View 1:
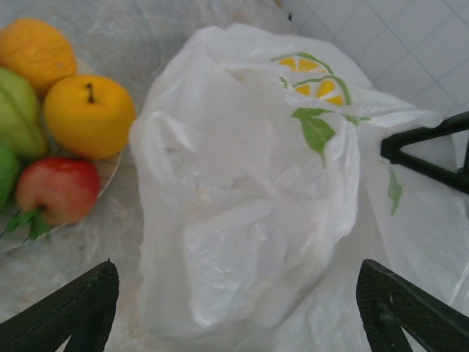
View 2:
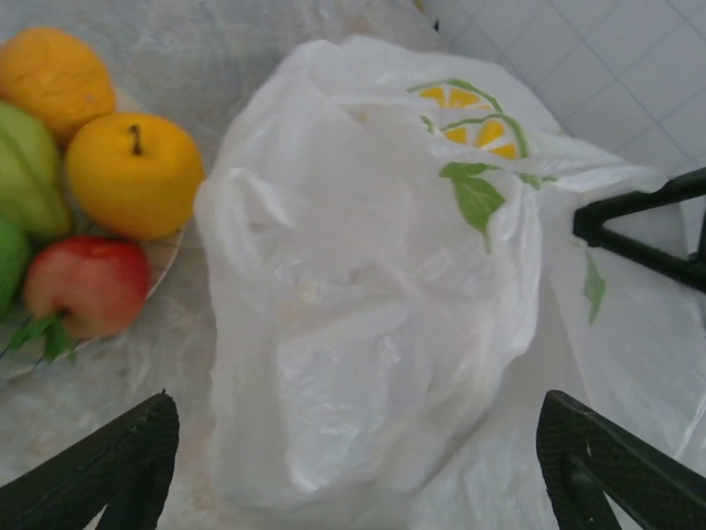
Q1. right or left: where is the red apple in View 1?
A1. Left.

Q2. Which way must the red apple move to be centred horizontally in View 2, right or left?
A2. Right.

